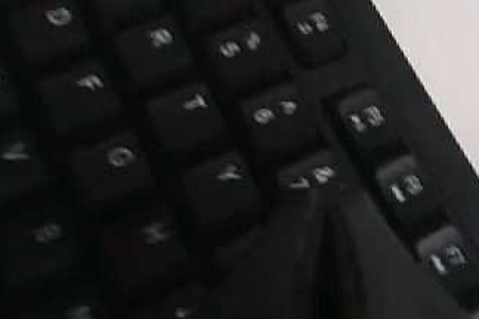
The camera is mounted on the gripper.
the keyboard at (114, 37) depth along approach from the fingertips: 0.06 metres
the keyboard lateral position vs fingertips: left: 0.05 metres
the keyboard vertical displacement from gripper boresight, wrist camera: up: 0.02 metres
